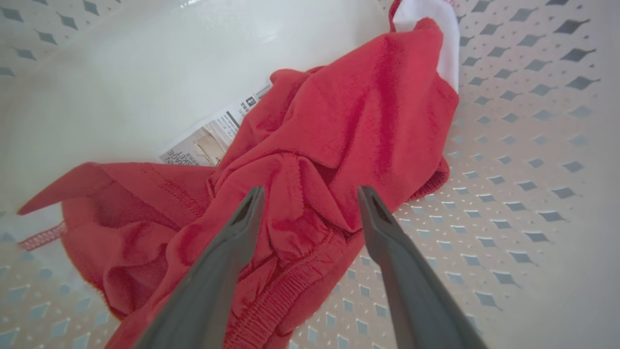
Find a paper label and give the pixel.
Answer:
[209,140]

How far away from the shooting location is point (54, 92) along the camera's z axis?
0.367ft
